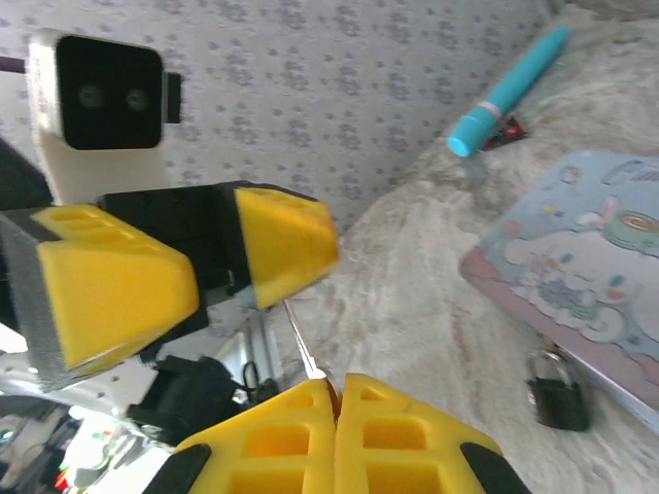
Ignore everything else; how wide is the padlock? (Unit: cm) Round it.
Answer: 3 centimeters
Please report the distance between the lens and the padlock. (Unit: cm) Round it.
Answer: 24 centimeters
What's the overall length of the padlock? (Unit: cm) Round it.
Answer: 5 centimeters
